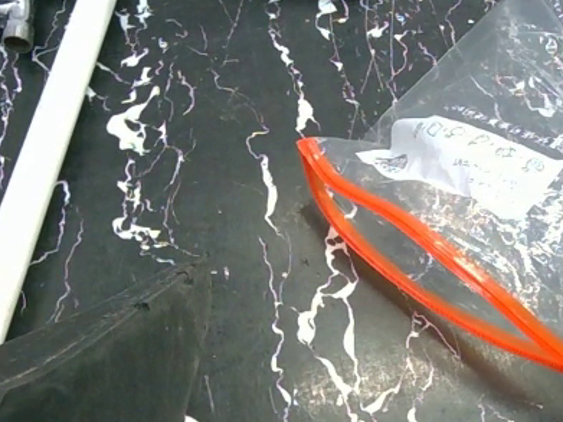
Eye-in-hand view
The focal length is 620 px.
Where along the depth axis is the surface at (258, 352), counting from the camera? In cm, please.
Roughly 39.4 cm
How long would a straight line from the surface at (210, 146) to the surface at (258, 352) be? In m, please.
Roughly 0.153 m
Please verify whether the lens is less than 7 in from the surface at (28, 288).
No
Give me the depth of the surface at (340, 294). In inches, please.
Roughly 16.0 in
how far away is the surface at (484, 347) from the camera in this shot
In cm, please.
Roughly 38.4 cm
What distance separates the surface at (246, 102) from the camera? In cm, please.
Roughly 47.6 cm
